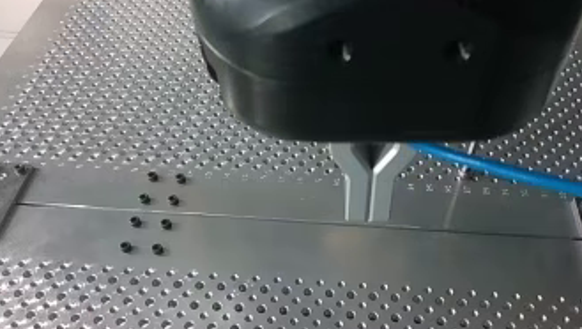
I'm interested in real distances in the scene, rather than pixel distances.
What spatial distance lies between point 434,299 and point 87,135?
0.42 metres

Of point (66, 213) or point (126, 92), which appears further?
point (126, 92)

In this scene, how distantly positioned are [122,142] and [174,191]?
10.2 cm

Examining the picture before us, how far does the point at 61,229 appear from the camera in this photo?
0.55 m

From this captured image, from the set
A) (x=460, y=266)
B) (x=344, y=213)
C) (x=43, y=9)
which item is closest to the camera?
(x=460, y=266)

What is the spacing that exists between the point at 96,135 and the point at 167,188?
0.12 metres

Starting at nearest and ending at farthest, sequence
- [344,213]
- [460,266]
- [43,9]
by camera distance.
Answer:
1. [460,266]
2. [344,213]
3. [43,9]

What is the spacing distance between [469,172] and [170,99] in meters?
0.37

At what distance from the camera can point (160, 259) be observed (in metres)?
0.52

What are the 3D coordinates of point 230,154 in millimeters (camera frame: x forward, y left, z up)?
(609, 67, 11)

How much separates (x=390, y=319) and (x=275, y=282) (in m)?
0.11

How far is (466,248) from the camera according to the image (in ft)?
1.68

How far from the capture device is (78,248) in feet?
1.74

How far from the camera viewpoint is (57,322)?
479mm

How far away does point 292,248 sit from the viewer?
52.0cm

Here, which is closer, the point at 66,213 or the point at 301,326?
the point at 301,326

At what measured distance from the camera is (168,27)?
2.552 ft

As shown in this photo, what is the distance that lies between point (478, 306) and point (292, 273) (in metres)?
0.17

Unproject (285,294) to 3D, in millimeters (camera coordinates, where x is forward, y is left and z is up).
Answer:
(487, 5, -119)

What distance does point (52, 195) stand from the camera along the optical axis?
0.58 m

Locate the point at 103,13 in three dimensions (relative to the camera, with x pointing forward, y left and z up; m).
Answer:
(0.804, 0.268, 0.216)

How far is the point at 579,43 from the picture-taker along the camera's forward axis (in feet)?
2.38
